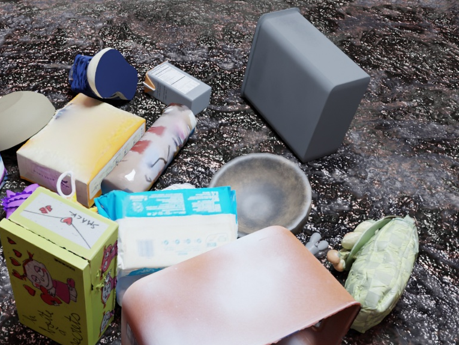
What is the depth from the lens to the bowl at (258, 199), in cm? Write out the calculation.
Edge pixels: (210, 186), (311, 187)
Actual size parallel to the image plane ≈ 16.0 cm
Apparent size = √((311 − 210)² + (187 − 186)²) = 101 px
Focal length ≈ 550 px
Distance = focal length × actual size / apparent size = 550 × 16.0 / 101 = 87.1 cm
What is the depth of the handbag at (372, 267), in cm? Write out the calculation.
Edge pixels: (364, 221), (363, 332)
Actual size parallel to the image plane ≈ 16.6 cm
Apparent size = √((364 − 363)² + (332 − 221)²) = 111 px
Distance = focal length × actual size / apparent size = 550 × 16.6 / 111 = 82.3 cm
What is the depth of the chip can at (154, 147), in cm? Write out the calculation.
Edge pixels: (182, 105), (105, 193)
Actual size parallel to the image plane ≈ 20.5 cm
Apparent size = √((182 − 105)² + (193 − 105)²) = 117 px
Distance = focal length × actual size / apparent size = 550 × 20.5 / 117 = 96.4 cm
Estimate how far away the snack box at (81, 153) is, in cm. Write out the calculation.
Edge pixels: (106, 102), (46, 188)
Actual size parallel to the image plane ≈ 18.4 cm
Apparent size = √((106 − 46)² + (188 − 102)²) = 105 px
Distance = focal length × actual size / apparent size = 550 × 18.4 / 105 = 96.4 cm
